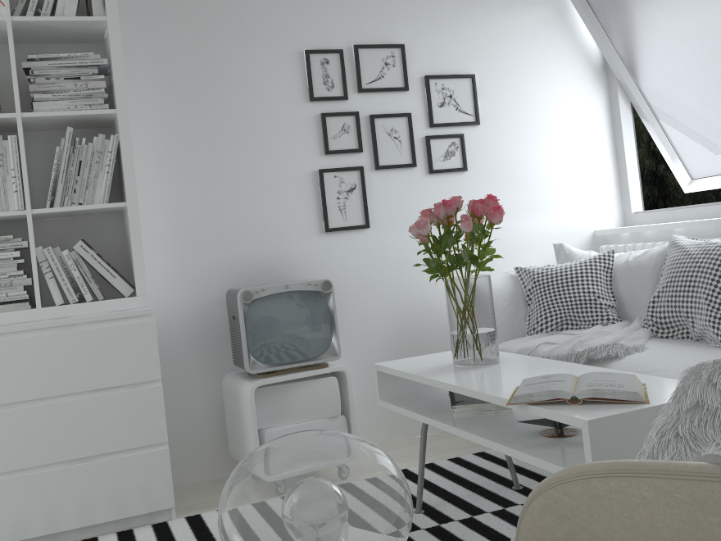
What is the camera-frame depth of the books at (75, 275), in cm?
294.2
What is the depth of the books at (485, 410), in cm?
250.8
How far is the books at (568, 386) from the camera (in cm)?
193.8
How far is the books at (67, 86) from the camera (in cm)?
299.8
